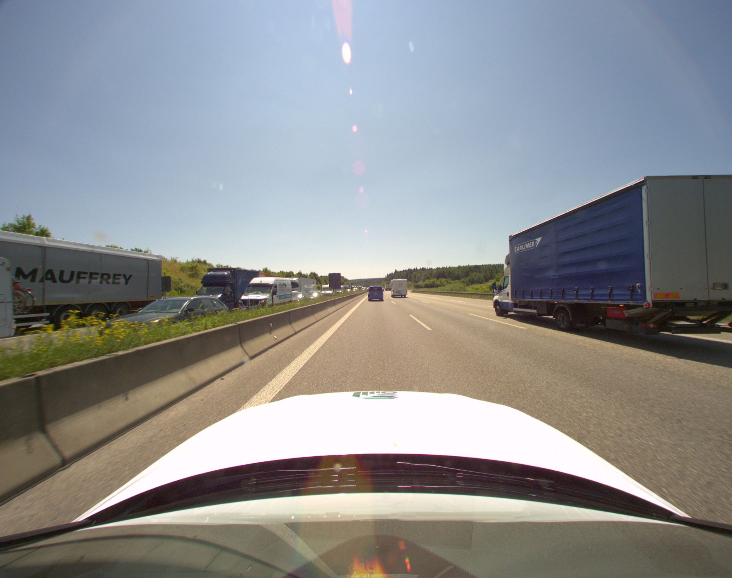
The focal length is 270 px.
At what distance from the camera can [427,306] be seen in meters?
20.9

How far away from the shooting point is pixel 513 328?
384 inches

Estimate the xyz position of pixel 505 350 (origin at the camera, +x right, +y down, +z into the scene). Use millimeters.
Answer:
(3123, 1444, 6377)

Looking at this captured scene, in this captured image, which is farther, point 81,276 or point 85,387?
point 81,276

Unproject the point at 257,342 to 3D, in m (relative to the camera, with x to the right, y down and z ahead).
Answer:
(-2.71, 1.29, 6.53)

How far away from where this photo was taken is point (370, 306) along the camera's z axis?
881 inches

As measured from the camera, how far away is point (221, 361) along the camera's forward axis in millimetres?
4987

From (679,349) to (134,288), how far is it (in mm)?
23033

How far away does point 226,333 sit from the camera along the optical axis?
17.8 feet

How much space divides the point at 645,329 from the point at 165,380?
33.3 ft

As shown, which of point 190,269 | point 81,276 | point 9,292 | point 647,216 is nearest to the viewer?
point 647,216

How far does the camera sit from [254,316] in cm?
690

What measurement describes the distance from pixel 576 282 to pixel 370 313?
10.2m

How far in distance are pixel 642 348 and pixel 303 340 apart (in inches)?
330

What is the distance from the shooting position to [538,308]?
11393 mm

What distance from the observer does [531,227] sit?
10.7 m

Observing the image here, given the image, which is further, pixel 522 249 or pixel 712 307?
pixel 522 249

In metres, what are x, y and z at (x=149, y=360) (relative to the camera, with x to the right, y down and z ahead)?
(-2.86, 0.93, 3.53)

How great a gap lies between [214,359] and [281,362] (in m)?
1.23

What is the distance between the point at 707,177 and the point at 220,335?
32.5ft

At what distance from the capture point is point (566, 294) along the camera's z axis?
352 inches

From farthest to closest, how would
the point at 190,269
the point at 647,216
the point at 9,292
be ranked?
the point at 190,269 → the point at 9,292 → the point at 647,216

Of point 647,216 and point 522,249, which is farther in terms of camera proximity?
point 522,249
